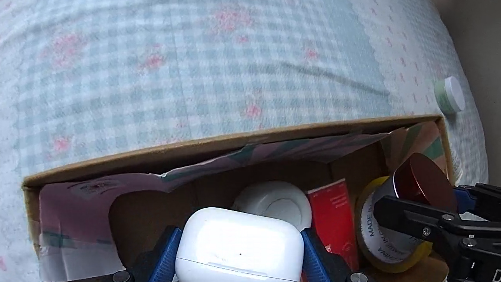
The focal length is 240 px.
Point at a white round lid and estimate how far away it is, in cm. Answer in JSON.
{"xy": [274, 205], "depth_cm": 16.1}
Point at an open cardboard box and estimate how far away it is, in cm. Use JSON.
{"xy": [202, 149], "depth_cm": 9.9}
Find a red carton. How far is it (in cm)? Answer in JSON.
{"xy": [334, 221], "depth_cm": 18.1}
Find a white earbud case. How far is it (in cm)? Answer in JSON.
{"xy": [239, 258], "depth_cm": 9.2}
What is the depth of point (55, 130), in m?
0.15
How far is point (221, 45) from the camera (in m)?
0.20
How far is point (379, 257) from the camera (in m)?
0.17
